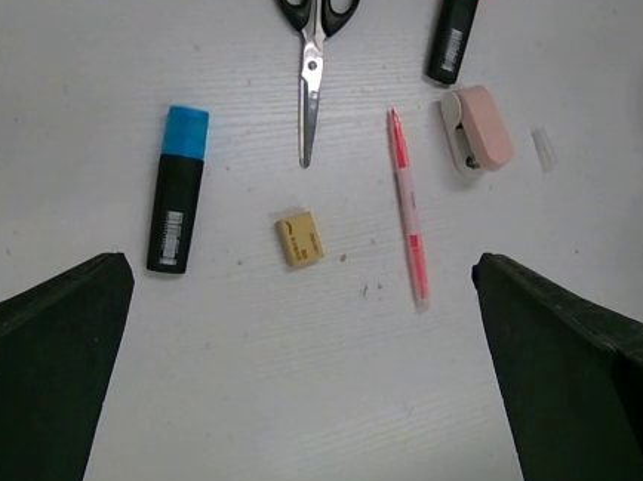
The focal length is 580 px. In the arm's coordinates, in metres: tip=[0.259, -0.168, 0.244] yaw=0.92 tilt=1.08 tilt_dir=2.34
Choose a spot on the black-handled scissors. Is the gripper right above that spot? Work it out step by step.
Black-handled scissors: at (313, 17)
Spot straight below the gripper: (216, 288)
Offset right in the image ≈ 0.061 m
Offset up in the image ≈ 0.189 m
Image right, in the arm's axes = (cos(yaw), sin(yaw)) = (cos(0.92), sin(0.92)) = (0.606, 0.796)
Image up, in the arm's axes = (-sin(yaw), cos(yaw)) = (-0.796, 0.606)
Move = offset right × image right + offset up × image up = 0.061 × (0.606, 0.796) + 0.189 × (-0.796, 0.606) = (-0.113, 0.163) m
New position = tip + move = (0.259, -0.168) + (-0.113, 0.163) = (0.146, -0.005) m
Length of the move = √((-0.113)² + 0.163²) = 0.198 m
Lined up (within 0.02 m)? 0.198 ≥ 0.02, so no
